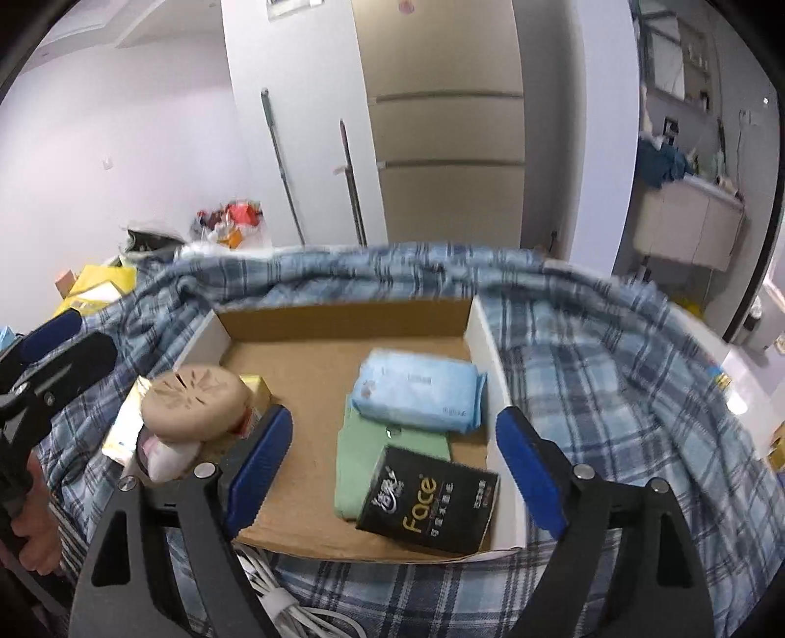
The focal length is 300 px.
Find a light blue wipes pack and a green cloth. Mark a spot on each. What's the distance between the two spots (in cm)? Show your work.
Light blue wipes pack: at (420, 390), depth: about 18.2 cm
Green cloth: at (363, 457), depth: about 17.6 cm
Difference across the image: about 5.5 cm
Depth difference = 18.2 - 17.6 = 0.6 cm
Total distance = sqrt(difference across the image^2 + depth difference^2) = sqrt(5.5^2 + 0.6^2) = 5.5 cm
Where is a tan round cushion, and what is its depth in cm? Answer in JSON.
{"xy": [194, 403], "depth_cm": 15.3}
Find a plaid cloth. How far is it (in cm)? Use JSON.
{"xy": [614, 393], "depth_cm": 18.7}
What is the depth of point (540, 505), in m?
0.066
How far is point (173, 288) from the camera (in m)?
0.314
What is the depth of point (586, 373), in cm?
20.8
